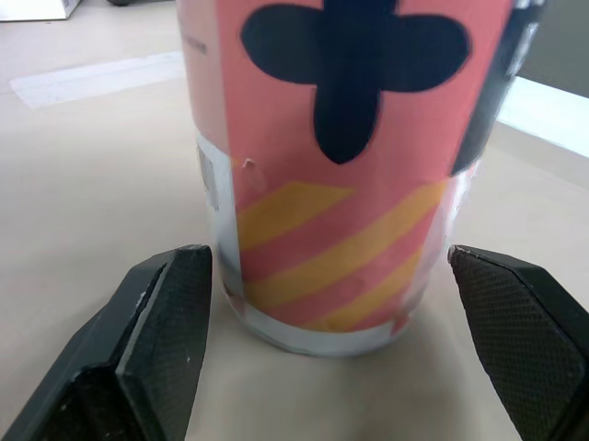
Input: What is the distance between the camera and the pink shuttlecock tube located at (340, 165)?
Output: 2.4 inches
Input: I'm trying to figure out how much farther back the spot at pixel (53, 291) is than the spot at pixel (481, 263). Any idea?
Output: 0.9 inches
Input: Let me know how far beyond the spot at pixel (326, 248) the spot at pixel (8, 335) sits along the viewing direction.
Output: 1.0 inches
